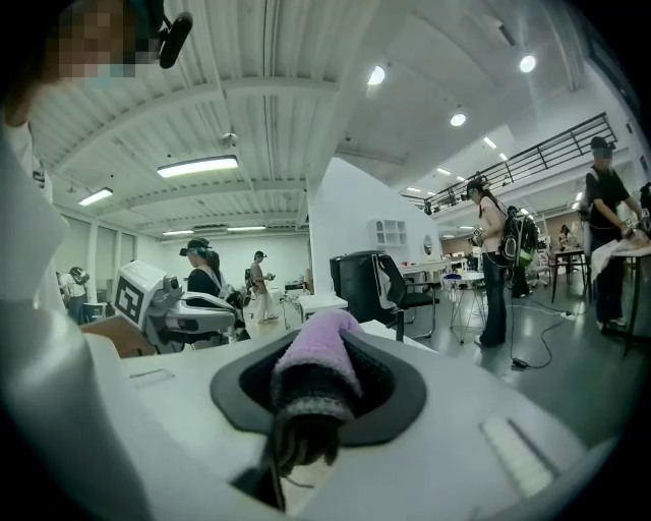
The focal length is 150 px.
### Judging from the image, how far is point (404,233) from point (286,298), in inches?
roughly 124.6 inches

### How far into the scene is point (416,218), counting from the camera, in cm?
roughly 386.2 centimetres

